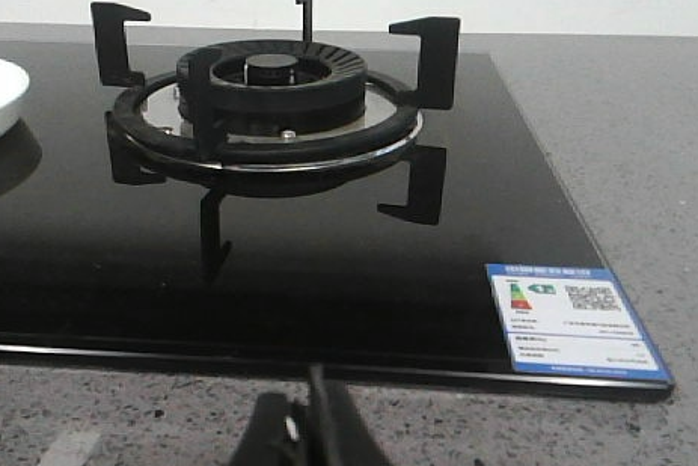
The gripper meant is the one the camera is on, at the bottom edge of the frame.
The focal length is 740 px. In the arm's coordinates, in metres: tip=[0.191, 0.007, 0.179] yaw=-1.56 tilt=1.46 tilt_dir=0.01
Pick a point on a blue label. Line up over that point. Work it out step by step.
Blue label: at (573, 321)
Where the gripper would land: below the image
Offset right in the image ≈ 0.090 m
Offset up in the image ≈ 0.123 m
Image right, in the arm's axes = (cos(yaw), sin(yaw)) = (cos(-1.56), sin(-1.56)) = (0.011, -1.000)
Image up, in the arm's axes = (-sin(yaw), cos(yaw)) = (1.000, 0.011)
Move = offset right × image right + offset up × image up = 0.090 × (0.011, -1.000) + 0.123 × (1.000, 0.011) = (0.124, -0.089) m
Goal = tip + move = (0.191, 0.007) + (0.124, -0.089) = (0.315, -0.082) m
Length of the move = √(0.124² + (-0.089)²) = 0.153 m
Lined up before moving (within 0.02 m)? 0.153 ≥ 0.02, so no
